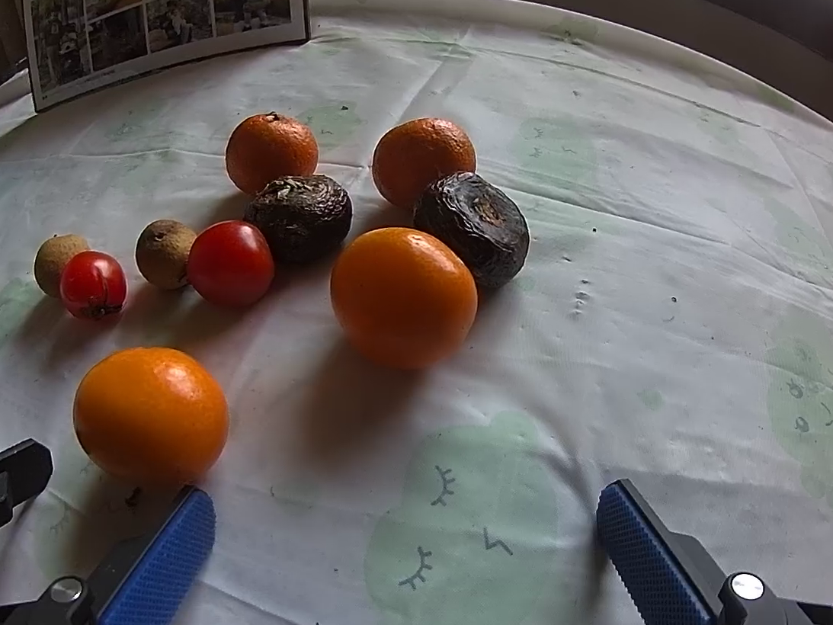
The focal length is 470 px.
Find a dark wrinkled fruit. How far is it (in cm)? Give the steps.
Location: (471, 216)
Endpoints: (432, 184), (521, 266)
Size in pixels = √((521 - 432)² + (266 - 184)²) = 121 px
Actual size ≈ 3.8 cm
Distance from the camera = focal length · actual size / size in pixels = 470 · 3.8 / 121 = 14.8 cm
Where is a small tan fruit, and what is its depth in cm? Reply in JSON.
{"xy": [56, 250], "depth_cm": 14.4}
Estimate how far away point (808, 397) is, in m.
0.12
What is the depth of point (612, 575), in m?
0.10
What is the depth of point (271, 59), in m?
0.30
